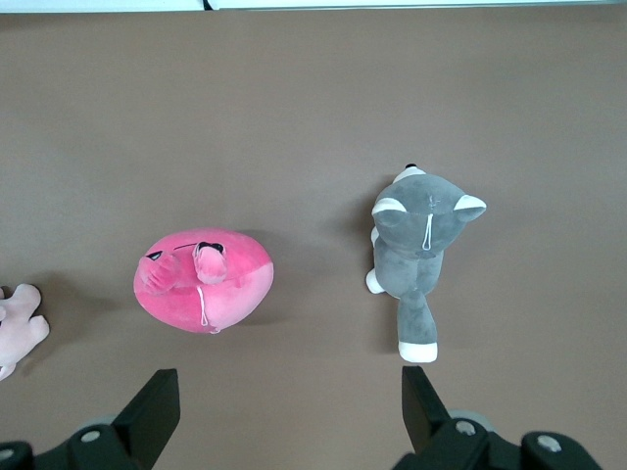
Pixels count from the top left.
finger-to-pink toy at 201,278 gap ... 30 centimetres
